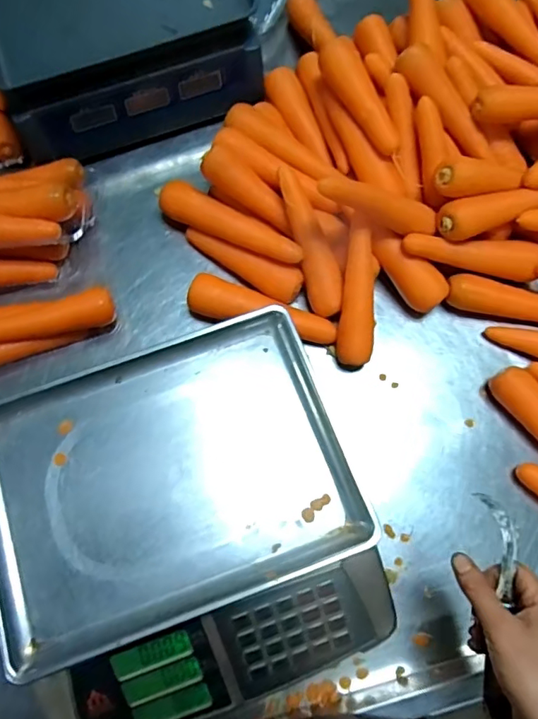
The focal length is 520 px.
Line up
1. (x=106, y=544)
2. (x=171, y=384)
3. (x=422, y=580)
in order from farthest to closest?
(x=422, y=580)
(x=171, y=384)
(x=106, y=544)

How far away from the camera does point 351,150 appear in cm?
64.9

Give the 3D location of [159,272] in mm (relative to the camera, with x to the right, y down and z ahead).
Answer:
(-143, -114, 668)

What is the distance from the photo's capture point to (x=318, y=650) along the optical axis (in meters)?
0.510

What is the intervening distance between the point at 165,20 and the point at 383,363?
1.652ft

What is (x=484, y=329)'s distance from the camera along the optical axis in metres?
0.665

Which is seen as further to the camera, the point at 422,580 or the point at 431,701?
the point at 422,580

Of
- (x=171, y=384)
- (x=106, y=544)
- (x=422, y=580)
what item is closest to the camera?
(x=106, y=544)

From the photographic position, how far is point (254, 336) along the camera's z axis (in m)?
0.530

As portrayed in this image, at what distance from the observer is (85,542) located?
0.469m

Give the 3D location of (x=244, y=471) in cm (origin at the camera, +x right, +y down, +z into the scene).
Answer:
(-2.4, 10.6, 49.7)

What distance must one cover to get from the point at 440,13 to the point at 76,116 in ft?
1.643

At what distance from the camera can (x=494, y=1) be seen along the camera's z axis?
26.86 inches

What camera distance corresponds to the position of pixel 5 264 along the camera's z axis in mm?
626

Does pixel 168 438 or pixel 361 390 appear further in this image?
pixel 361 390

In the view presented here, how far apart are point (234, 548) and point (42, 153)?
0.548 metres

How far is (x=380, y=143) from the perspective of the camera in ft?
2.019

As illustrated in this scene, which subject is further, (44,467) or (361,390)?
(361,390)

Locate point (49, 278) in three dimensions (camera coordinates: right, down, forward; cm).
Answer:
(-28.2, -10.4, 64.8)

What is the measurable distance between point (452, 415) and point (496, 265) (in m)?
0.188

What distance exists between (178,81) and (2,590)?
1.999 feet

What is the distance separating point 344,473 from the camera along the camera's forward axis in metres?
0.486

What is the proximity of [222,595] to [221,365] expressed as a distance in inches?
8.27
